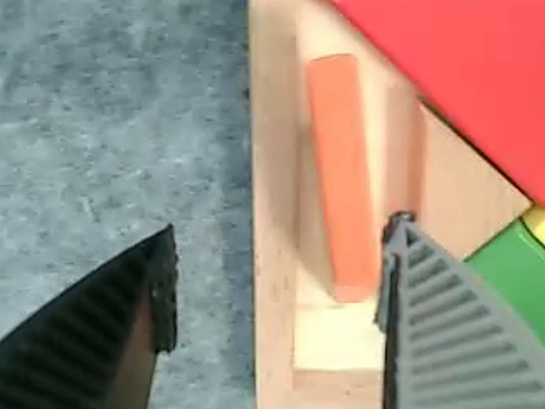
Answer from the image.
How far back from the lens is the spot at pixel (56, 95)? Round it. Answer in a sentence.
The camera sees the spot at pixel (56, 95) at a depth of 16 centimetres.

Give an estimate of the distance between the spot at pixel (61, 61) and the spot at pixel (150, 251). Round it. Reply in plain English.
Straight-line distance, the spot at pixel (61, 61) to the spot at pixel (150, 251): 6 centimetres.

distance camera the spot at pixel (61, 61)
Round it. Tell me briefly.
The spot at pixel (61, 61) sits 16 centimetres from the camera.

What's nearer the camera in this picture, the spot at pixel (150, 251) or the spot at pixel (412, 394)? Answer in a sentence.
Measured from the camera, the closer of the spot at pixel (150, 251) and the spot at pixel (412, 394) is the spot at pixel (412, 394).

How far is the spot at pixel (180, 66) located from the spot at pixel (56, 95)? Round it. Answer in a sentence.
Taking depth into account, the spot at pixel (180, 66) and the spot at pixel (56, 95) are 3 centimetres apart.

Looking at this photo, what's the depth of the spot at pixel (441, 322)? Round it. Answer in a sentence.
The spot at pixel (441, 322) is at a depth of 10 centimetres.

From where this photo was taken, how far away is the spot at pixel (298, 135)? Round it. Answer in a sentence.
The spot at pixel (298, 135) is at a depth of 16 centimetres.

